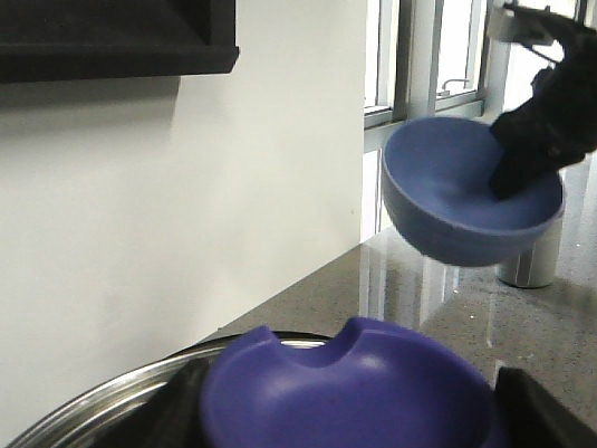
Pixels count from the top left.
Operator: How far am I from the blue bowl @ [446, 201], measured at the fingertips?
Robot: 0.36 m
